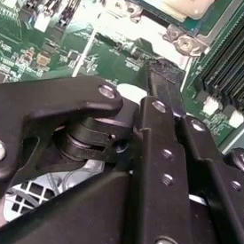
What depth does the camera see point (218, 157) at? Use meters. Around 0.117 m.
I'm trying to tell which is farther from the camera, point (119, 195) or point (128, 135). Point (128, 135) is further away.
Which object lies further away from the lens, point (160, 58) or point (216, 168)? Probably point (160, 58).
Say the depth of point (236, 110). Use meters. It's 0.225 m away.
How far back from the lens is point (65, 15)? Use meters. 0.204 m or so.
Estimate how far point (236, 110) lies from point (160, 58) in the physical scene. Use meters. Looks like 0.060 m.
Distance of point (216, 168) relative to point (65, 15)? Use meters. I'd say 0.141 m.
